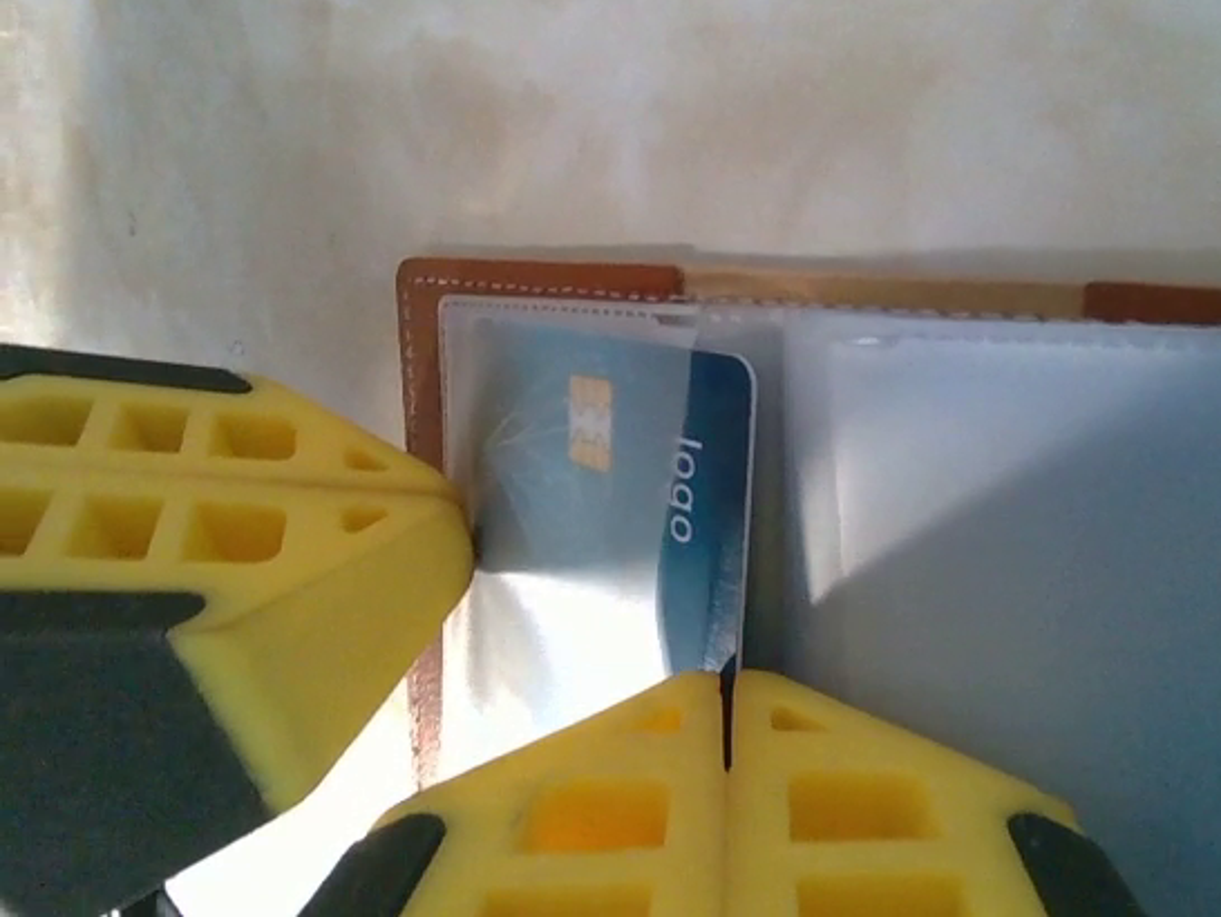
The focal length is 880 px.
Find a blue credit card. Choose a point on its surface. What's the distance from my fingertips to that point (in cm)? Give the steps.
Where the fingertips would meet: pixel (721, 722), depth ≈ 9.3 cm
Blue credit card: pixel (613, 452), depth ≈ 11.1 cm
Ahead = object depth − fingertip depth = 11.1 − 9.3 = 1.8 cm
Right of the fingertips ≈ -1.3 cm
Down from the fingertips ≈ -2.7 cm
Distance = √(ahead² + right² + down²) = √(1.8² + (-1.3)² + (-2.7)²) = 3.5 cm
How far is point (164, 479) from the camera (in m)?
0.11
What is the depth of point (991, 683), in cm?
8.3
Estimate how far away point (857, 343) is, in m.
0.09
